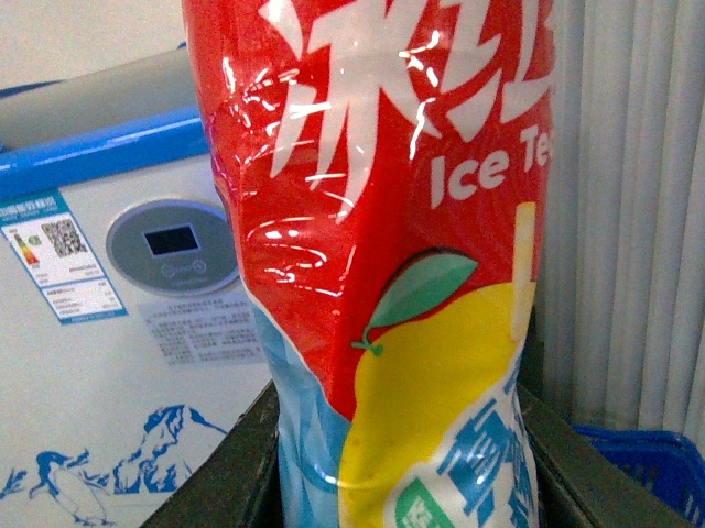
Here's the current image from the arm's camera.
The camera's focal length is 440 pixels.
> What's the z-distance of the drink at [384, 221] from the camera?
around 59 mm
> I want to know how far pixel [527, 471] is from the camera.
around 69 mm
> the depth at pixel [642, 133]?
around 490 mm
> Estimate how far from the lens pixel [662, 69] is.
around 448 mm
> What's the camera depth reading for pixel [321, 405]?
around 62 mm
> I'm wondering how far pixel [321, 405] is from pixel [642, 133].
around 569 mm
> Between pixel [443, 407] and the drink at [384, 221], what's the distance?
around 28 mm
